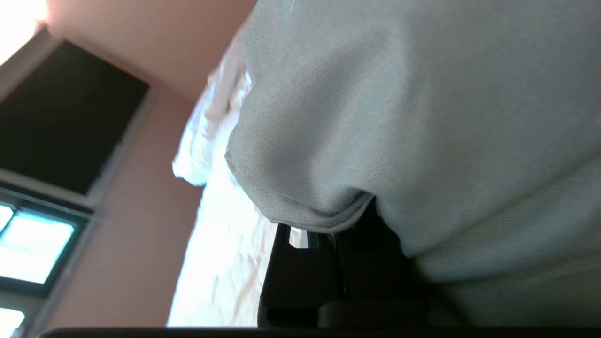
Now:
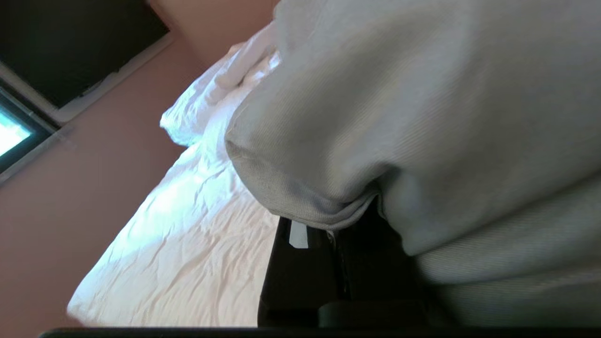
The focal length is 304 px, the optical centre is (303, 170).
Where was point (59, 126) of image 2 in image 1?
[92, 210]
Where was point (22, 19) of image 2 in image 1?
[26, 131]
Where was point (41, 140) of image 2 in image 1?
[82, 228]
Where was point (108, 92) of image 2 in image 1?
[121, 163]
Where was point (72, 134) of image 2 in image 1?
[106, 213]
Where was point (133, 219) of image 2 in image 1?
[185, 268]
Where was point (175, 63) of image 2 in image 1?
[167, 112]
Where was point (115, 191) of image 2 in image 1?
[162, 247]
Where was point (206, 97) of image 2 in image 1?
[203, 134]
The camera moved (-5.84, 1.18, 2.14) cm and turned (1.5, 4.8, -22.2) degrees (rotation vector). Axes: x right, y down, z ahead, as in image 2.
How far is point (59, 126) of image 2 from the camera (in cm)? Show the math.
In image 1: (92, 210)
Lens distortion: small
Without the rotation = (92, 210) rotated by (-1.5, -4.8, 22.2) degrees = (51, 127)
Parallax in x = 51 − 59 = -8 px, too small to triangulate
Estimated depth ≈ 198.6 cm
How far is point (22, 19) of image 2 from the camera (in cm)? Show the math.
In image 1: (26, 131)
Lens distortion: small
Without the rotation = (26, 131) rotated by (-1.5, -4.8, 22.2) degrees = (16, 22)
Parallax in x = 16 − 22 = -6 px, too small to triangulate
Estimated depth ≈ 187.3 cm
